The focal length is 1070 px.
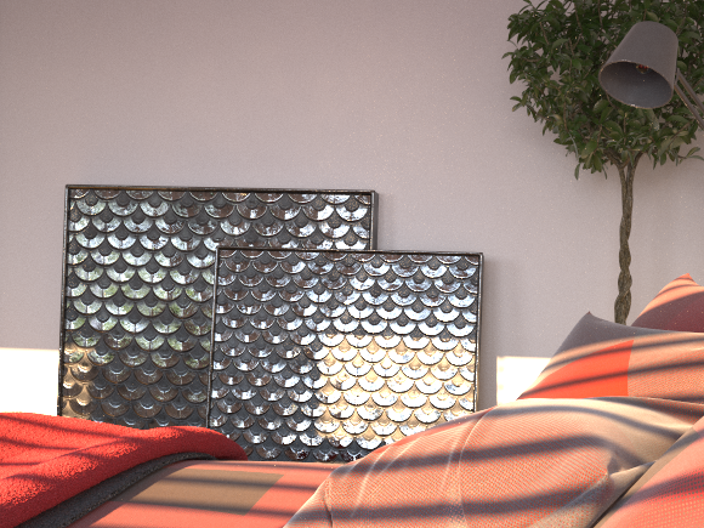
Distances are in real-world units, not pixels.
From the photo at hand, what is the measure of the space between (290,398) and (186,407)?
1.51ft

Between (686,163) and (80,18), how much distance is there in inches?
97.0

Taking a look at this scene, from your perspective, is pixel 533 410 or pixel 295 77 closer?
pixel 533 410

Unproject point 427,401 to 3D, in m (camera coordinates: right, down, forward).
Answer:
(0.28, 0.51, 3.95)

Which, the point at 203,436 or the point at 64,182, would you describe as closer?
the point at 203,436

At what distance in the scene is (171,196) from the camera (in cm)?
429

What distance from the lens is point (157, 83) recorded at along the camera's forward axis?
439 cm

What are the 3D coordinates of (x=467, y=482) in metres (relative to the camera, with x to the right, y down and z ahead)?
(0.13, 0.25, 1.20)

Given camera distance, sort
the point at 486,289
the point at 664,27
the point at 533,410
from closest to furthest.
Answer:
the point at 533,410 < the point at 664,27 < the point at 486,289

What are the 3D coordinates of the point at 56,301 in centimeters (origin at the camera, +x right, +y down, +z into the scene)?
(-121, 16, 448)

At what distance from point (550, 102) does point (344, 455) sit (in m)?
1.49

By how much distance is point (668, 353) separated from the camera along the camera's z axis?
180 cm

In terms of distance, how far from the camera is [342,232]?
4.15 m

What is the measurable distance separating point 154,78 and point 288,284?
1024mm

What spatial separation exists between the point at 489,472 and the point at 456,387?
9.05 ft

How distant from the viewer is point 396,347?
4.00 metres

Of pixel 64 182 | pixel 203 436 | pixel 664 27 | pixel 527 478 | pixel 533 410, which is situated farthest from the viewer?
pixel 64 182

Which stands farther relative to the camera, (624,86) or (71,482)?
(624,86)

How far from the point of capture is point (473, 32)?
4.14 m

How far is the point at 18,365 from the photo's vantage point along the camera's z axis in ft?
14.8

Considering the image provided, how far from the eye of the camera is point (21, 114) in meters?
4.50

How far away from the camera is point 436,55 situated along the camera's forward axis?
4.17m

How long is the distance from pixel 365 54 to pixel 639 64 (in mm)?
1684
